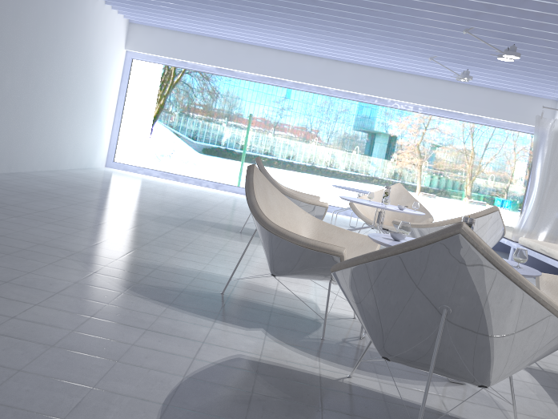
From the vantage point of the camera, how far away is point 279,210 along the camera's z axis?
407 cm

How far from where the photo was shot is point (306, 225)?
4.20 meters

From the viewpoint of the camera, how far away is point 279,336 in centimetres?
339

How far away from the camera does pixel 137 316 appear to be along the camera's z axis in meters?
3.20

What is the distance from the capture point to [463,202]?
526 inches

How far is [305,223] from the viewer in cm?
420

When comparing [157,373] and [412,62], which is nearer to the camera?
[157,373]

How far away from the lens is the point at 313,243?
3.40 meters

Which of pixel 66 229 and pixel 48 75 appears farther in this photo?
pixel 48 75

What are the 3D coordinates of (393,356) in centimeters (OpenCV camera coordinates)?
(40, 51, 253)

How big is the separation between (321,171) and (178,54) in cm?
357

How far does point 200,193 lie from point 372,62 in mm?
3393

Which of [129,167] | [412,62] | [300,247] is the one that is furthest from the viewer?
[129,167]

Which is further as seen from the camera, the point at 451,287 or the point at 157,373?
the point at 157,373

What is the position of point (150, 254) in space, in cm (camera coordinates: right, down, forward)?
(-87, 30, 478)

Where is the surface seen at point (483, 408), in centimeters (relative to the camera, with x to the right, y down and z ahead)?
(83, 80, 296)

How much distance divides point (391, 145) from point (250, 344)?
1058 centimetres

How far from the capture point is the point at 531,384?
11.4ft

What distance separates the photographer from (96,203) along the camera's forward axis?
6.91m

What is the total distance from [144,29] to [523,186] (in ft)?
24.1

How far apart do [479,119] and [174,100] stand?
5558mm

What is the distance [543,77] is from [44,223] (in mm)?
7173

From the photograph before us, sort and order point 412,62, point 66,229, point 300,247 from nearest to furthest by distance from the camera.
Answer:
point 300,247 → point 66,229 → point 412,62
